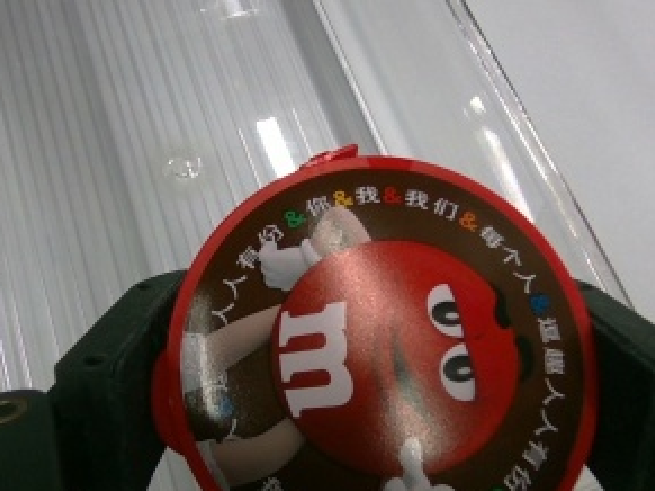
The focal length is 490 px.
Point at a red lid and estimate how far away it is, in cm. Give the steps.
Position in the image: (379, 395)
Edges: (169, 342), (590, 342)
Apparent span = 590 − 169 = 421 px
Real span ≈ 6.1 cm
Depth = focal length × real span ÷ apparent span = 490 × 6.1 ÷ 421 = 7.1 cm
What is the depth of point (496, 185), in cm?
19.0
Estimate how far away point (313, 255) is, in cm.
7.2
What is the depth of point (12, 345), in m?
0.162
